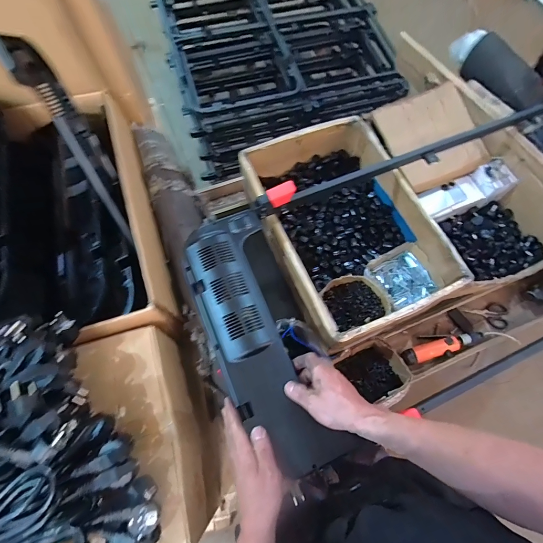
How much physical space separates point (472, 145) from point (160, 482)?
1.06 metres

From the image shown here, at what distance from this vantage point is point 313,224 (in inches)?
33.56

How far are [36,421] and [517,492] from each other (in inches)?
22.49

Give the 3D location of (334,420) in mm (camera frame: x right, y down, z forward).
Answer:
(90, 212, 438)

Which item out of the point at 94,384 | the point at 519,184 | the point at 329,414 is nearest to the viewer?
the point at 329,414

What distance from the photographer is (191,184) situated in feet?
2.66

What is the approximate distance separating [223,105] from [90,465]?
1.34m

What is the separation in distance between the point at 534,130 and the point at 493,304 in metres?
0.51

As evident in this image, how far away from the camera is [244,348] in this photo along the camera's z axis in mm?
549

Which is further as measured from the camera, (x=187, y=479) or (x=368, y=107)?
(x=368, y=107)

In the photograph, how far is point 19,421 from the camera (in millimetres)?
395

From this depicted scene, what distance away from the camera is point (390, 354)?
29.11 inches

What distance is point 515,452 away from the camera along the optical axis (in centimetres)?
34.7

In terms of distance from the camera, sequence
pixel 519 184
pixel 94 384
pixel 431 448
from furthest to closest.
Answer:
1. pixel 519 184
2. pixel 94 384
3. pixel 431 448

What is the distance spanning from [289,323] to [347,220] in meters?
0.37

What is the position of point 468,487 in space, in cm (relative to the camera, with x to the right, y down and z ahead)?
(23.8, 26.2, 36.3)

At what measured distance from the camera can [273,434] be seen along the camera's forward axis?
19.93 inches

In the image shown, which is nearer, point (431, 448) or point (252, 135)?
point (431, 448)

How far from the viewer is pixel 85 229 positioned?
2.064ft

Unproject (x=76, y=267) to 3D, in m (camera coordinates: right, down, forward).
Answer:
(-0.378, -0.006, 0.635)

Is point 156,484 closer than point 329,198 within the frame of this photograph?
Yes

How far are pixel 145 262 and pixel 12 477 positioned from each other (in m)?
0.34

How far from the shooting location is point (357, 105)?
5.990 ft
